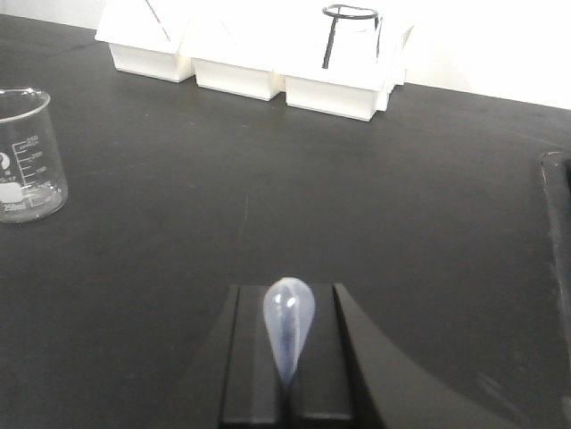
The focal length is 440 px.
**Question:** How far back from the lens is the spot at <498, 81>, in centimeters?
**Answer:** I'd estimate 71.1 cm.

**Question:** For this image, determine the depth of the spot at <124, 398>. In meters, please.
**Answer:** It's 0.254 m away.

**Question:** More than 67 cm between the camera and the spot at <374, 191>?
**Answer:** no

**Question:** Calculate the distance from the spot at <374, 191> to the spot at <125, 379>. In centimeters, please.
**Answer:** roughly 29.3 cm

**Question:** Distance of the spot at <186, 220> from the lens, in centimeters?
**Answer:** Somewhere near 40.0 cm.

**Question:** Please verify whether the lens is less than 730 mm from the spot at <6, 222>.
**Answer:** yes

